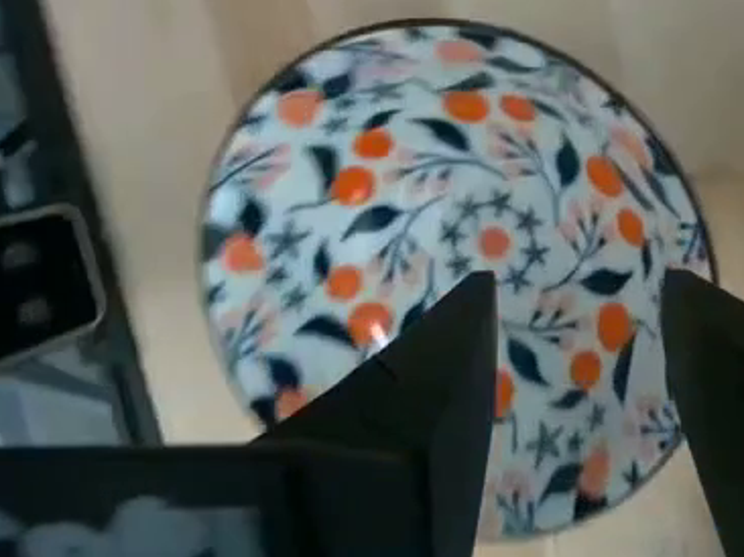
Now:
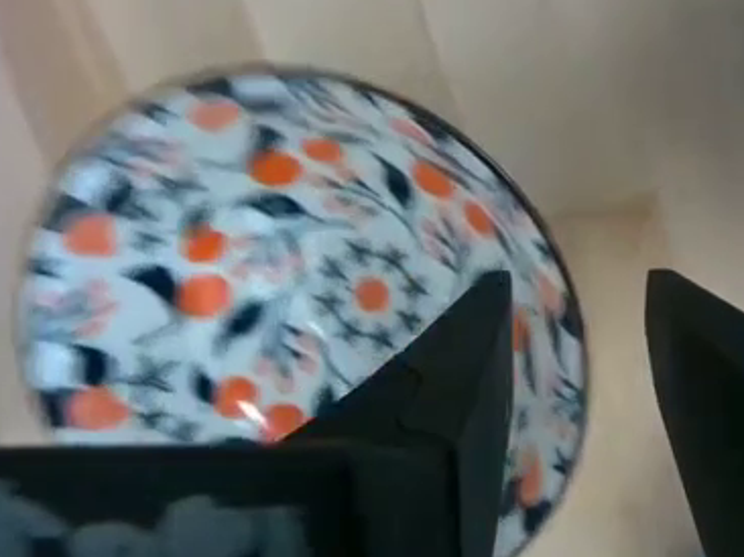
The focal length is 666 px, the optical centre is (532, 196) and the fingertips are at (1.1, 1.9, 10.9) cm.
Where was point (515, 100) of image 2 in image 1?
[677, 60]
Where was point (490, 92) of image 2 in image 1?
[656, 51]
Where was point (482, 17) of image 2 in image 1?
out of view
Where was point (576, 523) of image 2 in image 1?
[664, 499]
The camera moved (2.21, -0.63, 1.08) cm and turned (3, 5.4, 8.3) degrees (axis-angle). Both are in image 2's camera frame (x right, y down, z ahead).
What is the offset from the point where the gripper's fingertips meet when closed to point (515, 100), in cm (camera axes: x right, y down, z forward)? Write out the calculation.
Match in image 1: (677, 60)
Lens distortion: small
Without the rotation = (677, 60) rotated by (-3, -5.4, -8.3) degrees = (593, 83)
Disparity in x = 593 - 515 = 78 px
Pixels from centre = 593 - 532 = 61 px
Depth = (focal length × move right - pixels from centre × move ahead) / disparity = (666 × 2.21 - 61 × 1.08) / 78 = (1471.86 - 65.88) / 78 = 1405.98 / 78 = 18.0 cm
Right of the camera = (x - centre x) × depth / focal length = (515 - 532) × 18.0 / 666 = -0.5 cm
Down from the camera = (y - centre y) × depth / focal length = (100 - 196) × 18.0 / 666 = -2.6 cm
From the fingertips = (right, down, depth) - fingertips = (-0.5, -2.6, 18.0) - (1.1, 1.9, 10.9) = (-1.6, -4.5, 7.1) cm
Would the fingertips close on that exact spot? no
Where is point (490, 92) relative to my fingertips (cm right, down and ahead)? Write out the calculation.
Match in image 1: (656, 51)
Lens distortion: small
Without the rotation = (656, 51) rotated by (-3, -5.4, -8.3) degrees = (572, 77)
Disparity in x = 572 - 490 = 82 px
Pixels from centre = 572 - 532 = 40 px
Depth = (focal length × move right - pixels from centre × move ahead) / disparity = (666 × 2.21 - 40 × 1.08) / 82 = (1471.86 - 43.2) / 82 = 1428.66 / 82 = 17.4 cm
Right of the camera = (x - centre x) × depth / focal length = (490 - 532) × 17.4 / 666 = -1.1 cm
Down from the camera = (y - centre y) × depth / focal length = (92 - 196) × 17.4 / 666 = -2.7 cm
From the fingertips = (right, down, depth) - fingertips = (-1.1, -2.7, 17.4) - (1.1, 1.9, 10.9) = (-2.2, -4.6, 6.5) cm
Would the fingertips close on that exact spot? no
